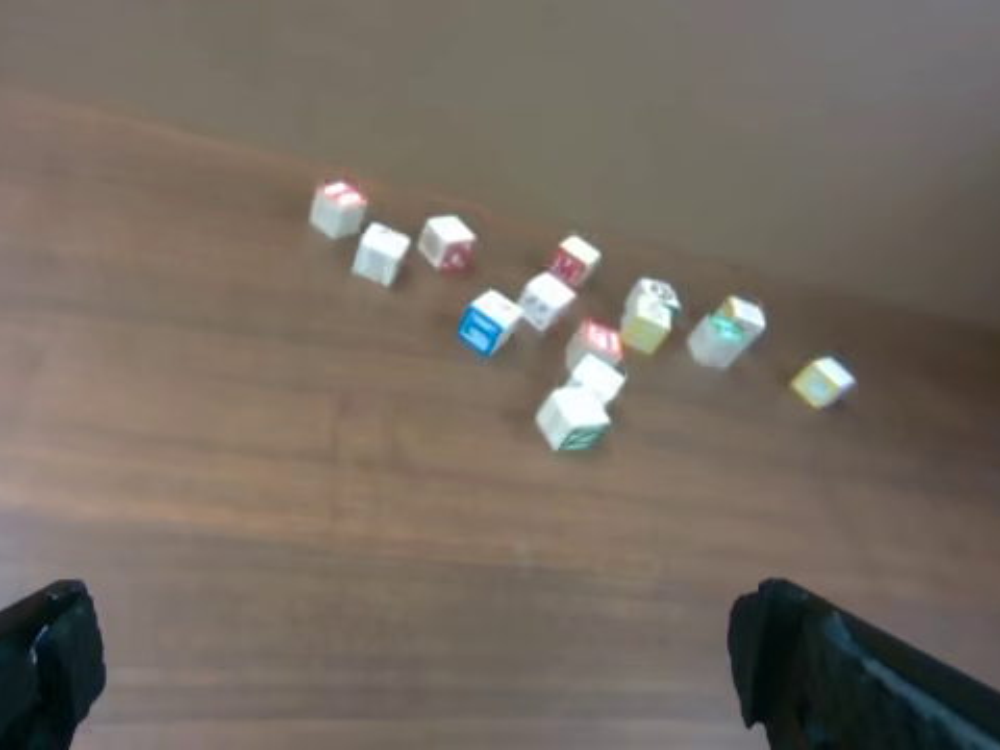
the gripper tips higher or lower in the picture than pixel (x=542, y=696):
higher
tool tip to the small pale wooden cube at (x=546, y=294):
442 millimetres
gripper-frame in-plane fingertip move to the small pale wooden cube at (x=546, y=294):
right 90 millimetres, then down 100 millimetres
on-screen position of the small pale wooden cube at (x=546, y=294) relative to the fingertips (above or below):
above
